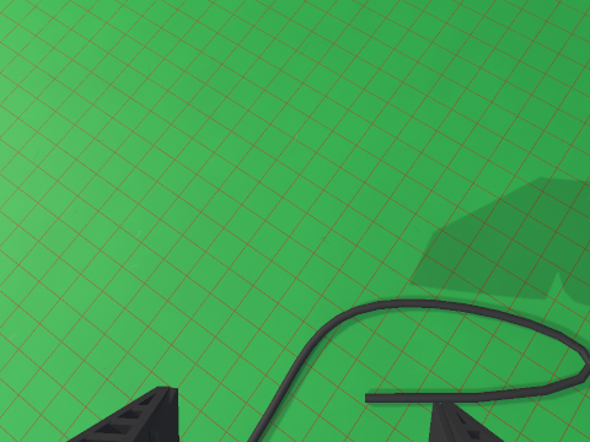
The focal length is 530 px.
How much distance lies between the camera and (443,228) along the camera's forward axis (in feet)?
0.724

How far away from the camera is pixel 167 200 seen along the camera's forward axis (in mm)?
234

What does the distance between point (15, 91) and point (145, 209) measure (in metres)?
0.094

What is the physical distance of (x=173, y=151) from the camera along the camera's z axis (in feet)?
0.790

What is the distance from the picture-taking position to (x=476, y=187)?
225 mm

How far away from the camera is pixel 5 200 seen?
24.0cm

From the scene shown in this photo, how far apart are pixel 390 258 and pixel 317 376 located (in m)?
0.056

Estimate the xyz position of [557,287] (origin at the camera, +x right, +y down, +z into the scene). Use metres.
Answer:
(0.105, 0.027, 0.210)

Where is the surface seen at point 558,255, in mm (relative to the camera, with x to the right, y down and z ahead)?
(107, 14, 214)

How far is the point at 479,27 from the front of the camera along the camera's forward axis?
0.249 meters

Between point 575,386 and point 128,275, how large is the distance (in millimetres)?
183

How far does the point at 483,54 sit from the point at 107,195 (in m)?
0.184

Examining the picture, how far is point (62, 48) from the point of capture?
26.2 centimetres

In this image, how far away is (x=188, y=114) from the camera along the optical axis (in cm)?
24.6

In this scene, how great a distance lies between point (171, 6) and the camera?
10.45 inches

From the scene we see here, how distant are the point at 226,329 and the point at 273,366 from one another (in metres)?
0.024

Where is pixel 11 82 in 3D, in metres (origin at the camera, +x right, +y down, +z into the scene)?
(-0.138, -0.067, 0.259)
